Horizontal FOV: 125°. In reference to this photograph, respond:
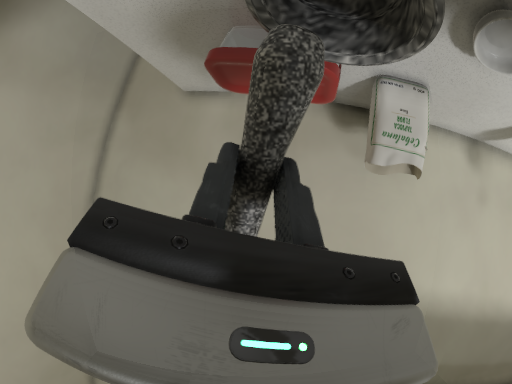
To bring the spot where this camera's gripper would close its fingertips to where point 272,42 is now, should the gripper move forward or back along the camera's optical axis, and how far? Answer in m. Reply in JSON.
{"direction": "back", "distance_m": 0.052}

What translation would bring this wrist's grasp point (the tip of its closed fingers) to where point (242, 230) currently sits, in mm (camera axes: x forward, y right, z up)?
(-3, -9, -43)

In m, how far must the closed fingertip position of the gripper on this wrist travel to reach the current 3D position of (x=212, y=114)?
0.388

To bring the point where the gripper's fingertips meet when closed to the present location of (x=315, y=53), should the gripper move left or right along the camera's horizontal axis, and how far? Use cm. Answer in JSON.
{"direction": "right", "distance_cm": 2.9}

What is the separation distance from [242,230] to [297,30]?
0.120m

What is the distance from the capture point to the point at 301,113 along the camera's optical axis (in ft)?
0.386

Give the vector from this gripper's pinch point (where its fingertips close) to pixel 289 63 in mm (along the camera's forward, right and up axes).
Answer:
(-53, 15, 42)

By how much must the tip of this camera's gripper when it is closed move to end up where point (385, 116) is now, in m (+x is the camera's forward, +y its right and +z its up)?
(0.117, 0.171, 0.082)

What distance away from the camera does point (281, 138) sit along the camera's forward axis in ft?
0.399

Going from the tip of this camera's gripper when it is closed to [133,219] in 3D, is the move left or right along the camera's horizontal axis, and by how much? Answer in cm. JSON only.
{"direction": "left", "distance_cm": 3.5}

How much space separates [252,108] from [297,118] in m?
0.024

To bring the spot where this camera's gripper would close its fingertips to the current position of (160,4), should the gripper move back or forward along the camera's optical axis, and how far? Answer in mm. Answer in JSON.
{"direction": "forward", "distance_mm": 69}

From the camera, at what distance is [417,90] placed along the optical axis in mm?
256

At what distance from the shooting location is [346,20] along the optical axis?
15.4 cm

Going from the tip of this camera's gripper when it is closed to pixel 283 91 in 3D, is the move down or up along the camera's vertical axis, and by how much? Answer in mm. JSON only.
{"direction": "up", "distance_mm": 30}

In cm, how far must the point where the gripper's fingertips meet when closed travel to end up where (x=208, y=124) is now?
38.2

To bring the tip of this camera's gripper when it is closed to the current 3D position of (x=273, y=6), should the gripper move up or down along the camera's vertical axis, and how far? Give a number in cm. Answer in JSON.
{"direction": "up", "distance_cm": 11.4}

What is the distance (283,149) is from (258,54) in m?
0.053

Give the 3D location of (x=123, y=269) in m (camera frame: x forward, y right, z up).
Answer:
(0.047, -0.031, -0.018)

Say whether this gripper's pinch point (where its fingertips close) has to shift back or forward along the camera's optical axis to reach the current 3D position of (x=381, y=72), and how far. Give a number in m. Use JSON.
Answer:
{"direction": "forward", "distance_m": 0.123}
